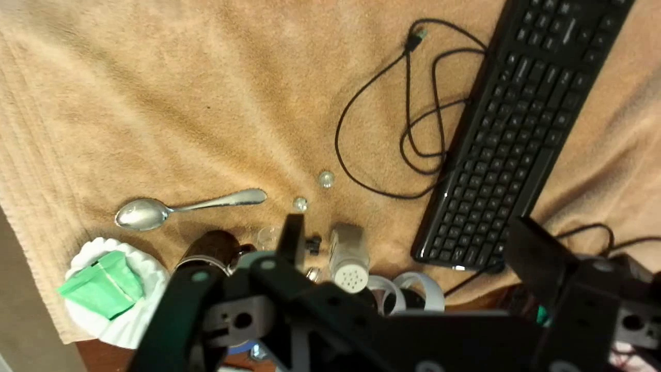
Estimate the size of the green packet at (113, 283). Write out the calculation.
Real size ≈ 8.0 cm
Endpoints: (80, 305), (132, 271)
Size in the image = sqrt((132 - 80)^2 + (305 - 271)^2) = 62 px
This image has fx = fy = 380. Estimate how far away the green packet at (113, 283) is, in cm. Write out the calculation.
Distance from the camera = focal length * real size / size in the image = 380 * 8.0 / 62 = 49.0 cm
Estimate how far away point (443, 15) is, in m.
0.431
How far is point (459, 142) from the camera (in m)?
0.476
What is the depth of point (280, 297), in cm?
9.8
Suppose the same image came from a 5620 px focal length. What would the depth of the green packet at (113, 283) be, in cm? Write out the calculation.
Distance from the camera = focal length * real size / size in the image = 5620 * 8.0 / 62 = 725.2 cm
